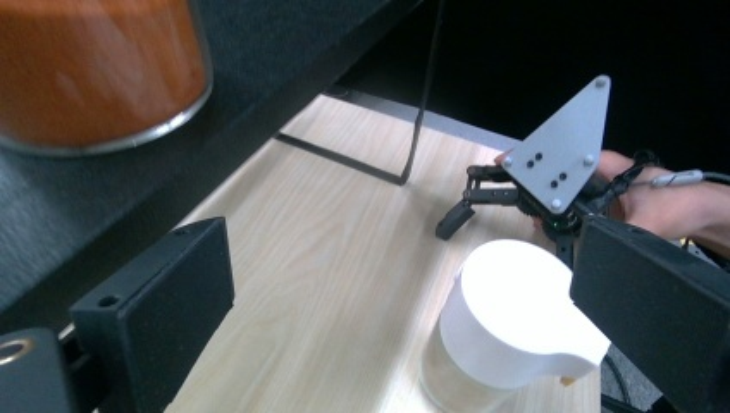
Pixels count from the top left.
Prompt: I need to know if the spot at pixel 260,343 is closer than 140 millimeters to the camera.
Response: No.

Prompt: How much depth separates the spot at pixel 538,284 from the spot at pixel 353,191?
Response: 213 millimeters.

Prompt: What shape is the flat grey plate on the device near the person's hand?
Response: It is roughly triangular.

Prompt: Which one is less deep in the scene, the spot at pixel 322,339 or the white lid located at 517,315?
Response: The white lid located at 517,315.

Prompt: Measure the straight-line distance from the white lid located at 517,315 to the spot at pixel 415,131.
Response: 231 millimeters.

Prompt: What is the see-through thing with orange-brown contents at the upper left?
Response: A clear jar or container

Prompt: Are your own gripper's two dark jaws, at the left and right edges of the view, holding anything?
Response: No, there is nothing gripped between your two jaws.

